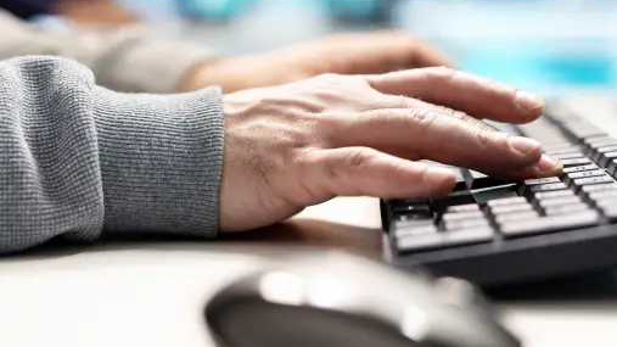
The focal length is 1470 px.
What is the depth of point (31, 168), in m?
0.82
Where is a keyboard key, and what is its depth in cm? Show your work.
Location: (550, 224)
Endpoints: (500, 231), (599, 217)
Apparent size = sqrt((599 - 500)**2 + (231 - 217)**2) = 100 px
Physical size ~ 5.0 cm
Depth = focal length * physical size / apparent size = 1470 * 5.0 / 100 = 73.5 cm
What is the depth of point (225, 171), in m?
0.84
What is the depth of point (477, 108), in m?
0.93
